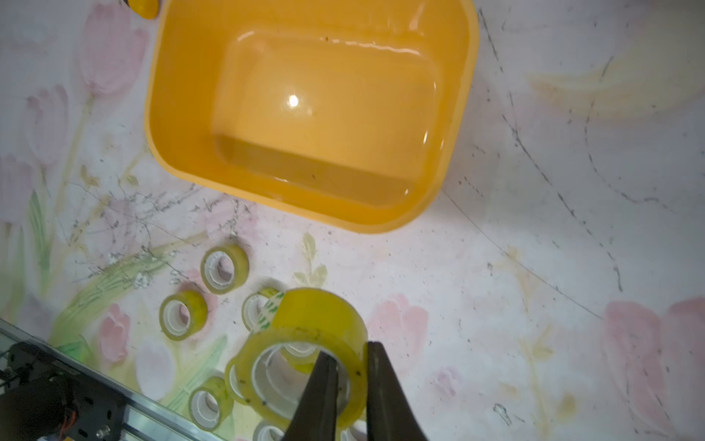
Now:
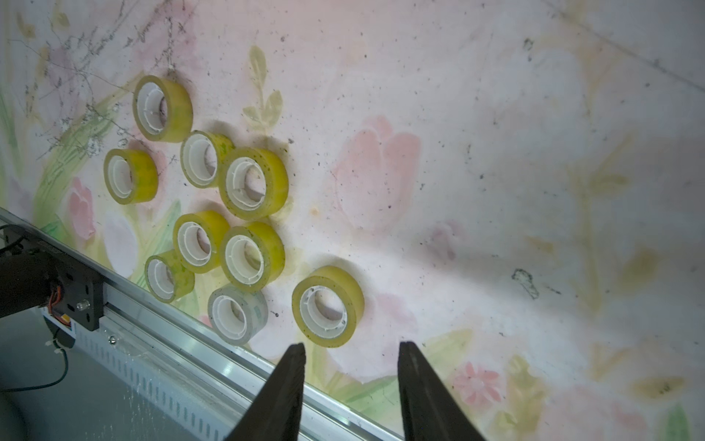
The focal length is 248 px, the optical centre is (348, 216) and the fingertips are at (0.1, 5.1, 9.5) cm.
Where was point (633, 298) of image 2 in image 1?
[566, 426]
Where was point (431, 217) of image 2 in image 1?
[438, 365]
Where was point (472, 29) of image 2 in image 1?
[457, 252]
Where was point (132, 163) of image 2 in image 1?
[191, 306]
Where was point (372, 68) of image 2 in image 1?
[394, 263]
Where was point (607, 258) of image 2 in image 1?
[548, 398]
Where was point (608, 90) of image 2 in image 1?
[535, 298]
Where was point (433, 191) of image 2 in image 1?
[438, 347]
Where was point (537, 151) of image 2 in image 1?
[500, 328]
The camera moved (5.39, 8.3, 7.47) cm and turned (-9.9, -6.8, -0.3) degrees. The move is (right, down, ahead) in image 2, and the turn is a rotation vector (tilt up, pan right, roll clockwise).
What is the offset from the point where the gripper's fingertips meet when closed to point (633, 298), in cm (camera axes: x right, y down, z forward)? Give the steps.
In image 1: (566, 426)
Lens distortion: small, but non-square pixels can throw off triangulation
Depth by eye ≈ 12.2 cm
Right of the camera ≈ 14.1 cm
Down from the camera ≈ 3.8 cm
Offset = (right, down, depth) - fingertips = (14.1, 3.8, 12.2) - (0.1, 5.1, 9.5) = (14.0, -1.3, 2.7) cm
If I closed now, would that point be between the fingertips? no
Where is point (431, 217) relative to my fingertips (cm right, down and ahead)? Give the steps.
In image 1: (438, 365)
Lens distortion: small, but non-square pixels can throw off triangulation
Depth by eye ≈ 14.9 cm
Right of the camera = (x - centre x) * depth / focal length = (431 - 348) * 14.9 / 248 = 5.0 cm
Down from the camera = (y - centre y) * depth / focal length = (217 - 216) * 14.9 / 248 = 0.1 cm
Offset = (right, down, depth) - fingertips = (5.0, 0.1, 14.9) - (0.1, 5.1, 9.5) = (4.9, -5.0, 5.4) cm
If I closed now, would that point be between the fingertips? no
